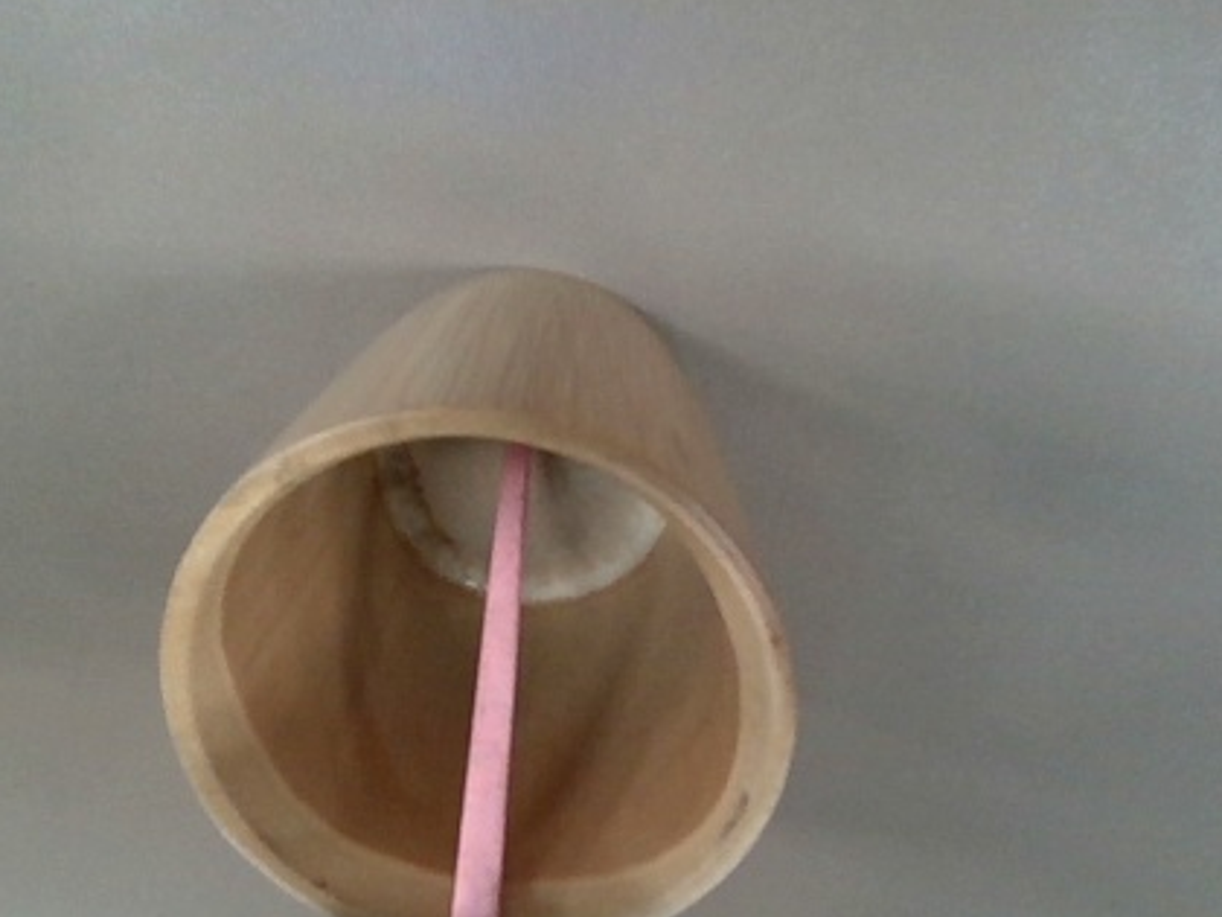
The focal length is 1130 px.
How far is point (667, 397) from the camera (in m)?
0.19
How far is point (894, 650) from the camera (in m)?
0.28
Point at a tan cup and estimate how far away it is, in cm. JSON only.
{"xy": [324, 612], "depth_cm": 18.8}
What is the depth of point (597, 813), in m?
0.18
